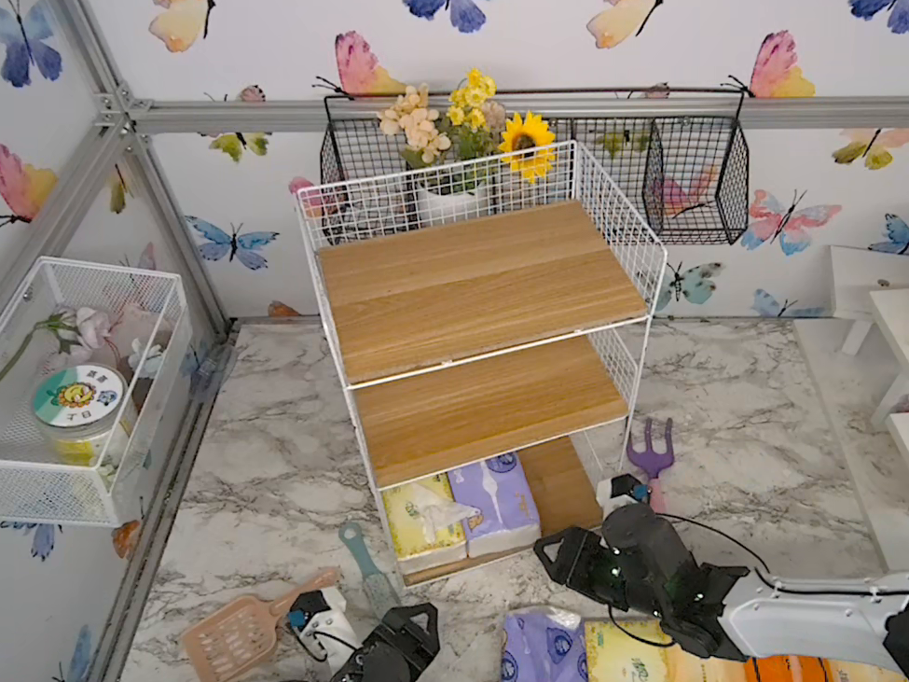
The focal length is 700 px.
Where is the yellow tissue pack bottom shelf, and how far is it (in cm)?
(426, 516), 90.9 cm
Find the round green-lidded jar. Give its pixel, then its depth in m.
(77, 405), 0.659 m
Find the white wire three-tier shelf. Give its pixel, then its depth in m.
(494, 309), 0.672 m
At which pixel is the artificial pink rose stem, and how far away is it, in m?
(129, 336), 0.800 m
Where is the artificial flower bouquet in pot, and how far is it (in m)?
(455, 142), 0.869 m
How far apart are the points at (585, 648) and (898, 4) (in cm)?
87.4
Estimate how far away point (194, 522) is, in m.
0.99
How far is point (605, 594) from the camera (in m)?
0.77
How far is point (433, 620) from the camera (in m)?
0.77
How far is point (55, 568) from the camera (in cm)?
85.3
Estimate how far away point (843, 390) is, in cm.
112.7
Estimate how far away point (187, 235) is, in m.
1.11
